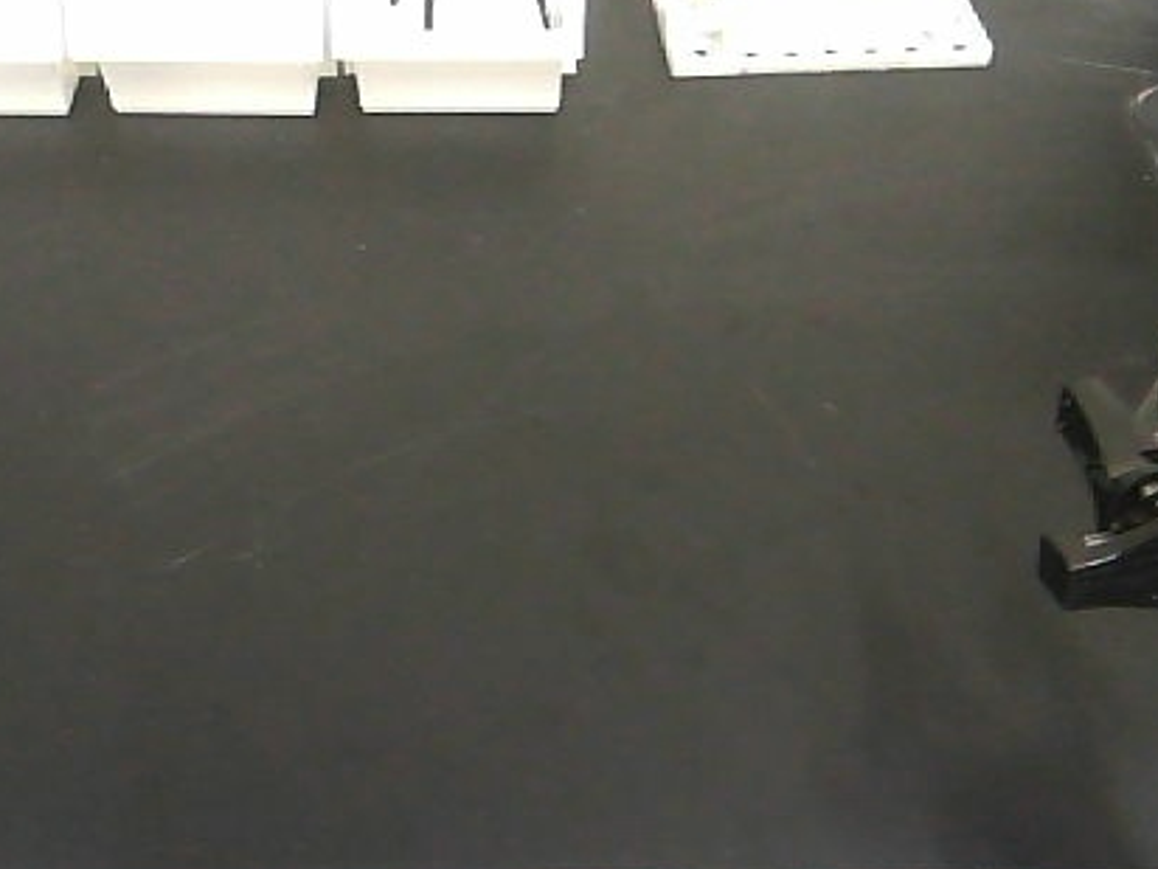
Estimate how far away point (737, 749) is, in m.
0.596
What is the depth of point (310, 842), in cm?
57.0
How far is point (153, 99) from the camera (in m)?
0.892
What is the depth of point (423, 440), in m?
0.719
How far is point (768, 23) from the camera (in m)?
0.943
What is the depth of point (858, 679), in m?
0.619
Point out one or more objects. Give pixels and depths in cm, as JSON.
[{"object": "white test tube rack", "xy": [883, 7], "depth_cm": 94.3}]
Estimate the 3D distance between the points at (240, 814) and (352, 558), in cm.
14.2
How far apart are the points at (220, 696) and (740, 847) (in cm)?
23.6
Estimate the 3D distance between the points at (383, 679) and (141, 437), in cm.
20.2
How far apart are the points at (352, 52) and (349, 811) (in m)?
0.501
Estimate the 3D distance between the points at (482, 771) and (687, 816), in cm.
8.9
